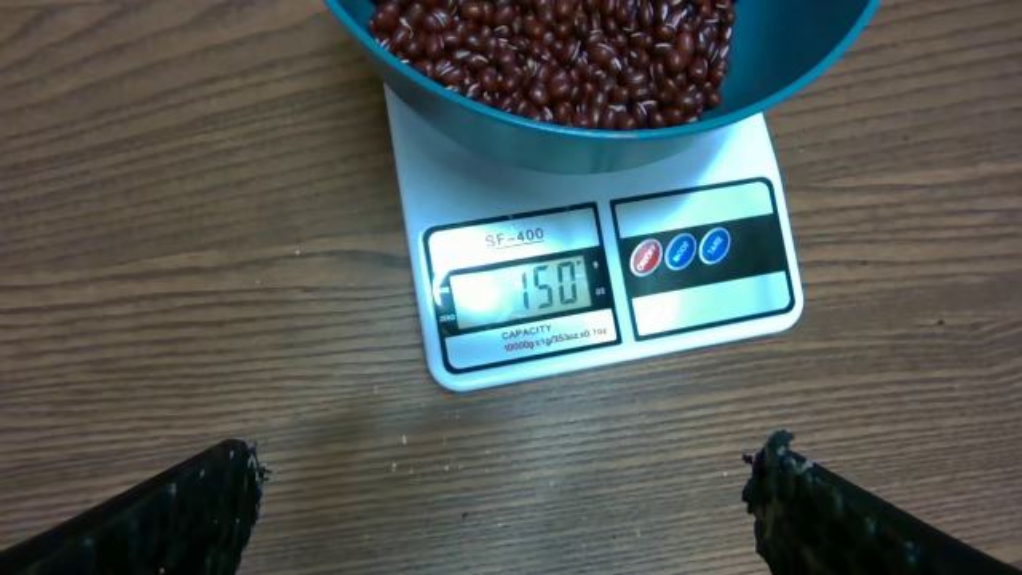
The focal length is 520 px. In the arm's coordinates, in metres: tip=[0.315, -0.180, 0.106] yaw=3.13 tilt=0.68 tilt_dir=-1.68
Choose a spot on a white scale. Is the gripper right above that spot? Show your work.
White scale: pixel (594, 270)
Going straight down, the gripper lands at: (487, 436)
Offset right in the picture ~ 0.039 m
Offset up in the picture ~ 0.063 m
Picture right, in the arm's axes = (cos(yaw), sin(yaw)) = (cos(3.13), sin(3.13)) = (-1.000, 0.012)
Picture up, in the arm's axes = (-sin(yaw), cos(yaw)) = (-0.012, -1.000)
Move = offset right * picture right + offset up * picture up = 0.039 * (-1.000, 0.012) + 0.063 * (-0.012, -1.000) = (-0.040, -0.063) m
New position = tip + move = (0.315, -0.180) + (-0.040, -0.063) = (0.275, -0.243) m
Distance to move = sqrt((-0.040)**2 + (-0.063)**2) = 0.075 m
Lined up (within 0.02 m)? 0.075 >= 0.02, so no
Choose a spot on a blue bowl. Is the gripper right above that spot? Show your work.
Blue bowl: pixel (792, 32)
Going straight down, the gripper lands at: (487, 436)
Offset right in the picture ~ 0.090 m
Offset up in the picture ~ 0.126 m
Picture right, in the arm's axes = (cos(yaw), sin(yaw)) = (cos(3.13), sin(3.13)) = (-1.000, 0.012)
Picture up, in the arm's axes = (-sin(yaw), cos(yaw)) = (-0.012, -1.000)
Move = offset right * picture right + offset up * picture up = 0.090 * (-1.000, 0.012) + 0.126 * (-0.012, -1.000) = (-0.092, -0.125) m
New position = tip + move = (0.315, -0.180) + (-0.092, -0.125) = (0.223, -0.305) m
Distance to move = sqrt((-0.092)**2 + (-0.125)**2) = 0.155 m
Lined up (within 0.02 m)? 0.155 >= 0.02, so no
